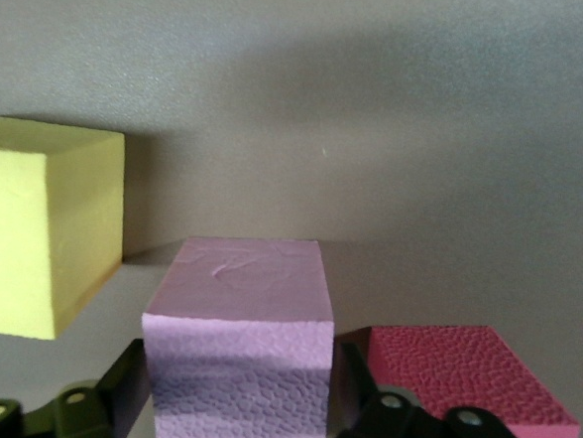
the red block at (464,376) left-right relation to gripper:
right
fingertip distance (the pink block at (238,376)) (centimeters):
4.3
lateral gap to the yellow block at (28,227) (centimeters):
6.2 left
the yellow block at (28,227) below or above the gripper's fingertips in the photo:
above
